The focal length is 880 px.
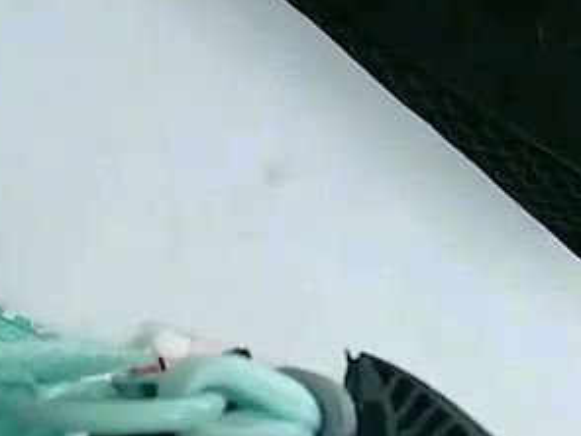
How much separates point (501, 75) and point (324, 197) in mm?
228

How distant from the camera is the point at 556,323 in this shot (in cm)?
44.7

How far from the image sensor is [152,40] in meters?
0.428

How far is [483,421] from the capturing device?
1.294ft

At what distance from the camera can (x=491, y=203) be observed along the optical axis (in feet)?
1.553

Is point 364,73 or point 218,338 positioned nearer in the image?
point 218,338

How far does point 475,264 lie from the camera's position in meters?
0.445

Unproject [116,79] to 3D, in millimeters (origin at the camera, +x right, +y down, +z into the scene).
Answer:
(-79, -63, 407)

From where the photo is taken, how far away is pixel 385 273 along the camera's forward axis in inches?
16.34

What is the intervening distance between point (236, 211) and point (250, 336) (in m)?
0.062

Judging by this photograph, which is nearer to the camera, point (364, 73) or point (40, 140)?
point (40, 140)

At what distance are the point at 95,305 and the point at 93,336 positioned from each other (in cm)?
1.4

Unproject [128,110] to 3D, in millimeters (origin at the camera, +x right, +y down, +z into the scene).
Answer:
(-72, -48, 401)

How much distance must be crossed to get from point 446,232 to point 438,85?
0.702ft

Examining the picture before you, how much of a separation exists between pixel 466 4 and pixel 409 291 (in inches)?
9.30

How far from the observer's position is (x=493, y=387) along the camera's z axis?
407 millimetres

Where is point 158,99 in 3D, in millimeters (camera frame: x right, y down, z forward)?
(-61, -55, 412)

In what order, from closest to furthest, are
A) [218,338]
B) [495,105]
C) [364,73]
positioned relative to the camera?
1. [218,338]
2. [364,73]
3. [495,105]

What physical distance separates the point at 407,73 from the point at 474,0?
92 mm

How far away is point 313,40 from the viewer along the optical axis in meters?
0.480

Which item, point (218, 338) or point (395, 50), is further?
point (395, 50)

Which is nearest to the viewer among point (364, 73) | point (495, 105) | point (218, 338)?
point (218, 338)

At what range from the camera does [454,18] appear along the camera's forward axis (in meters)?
0.583
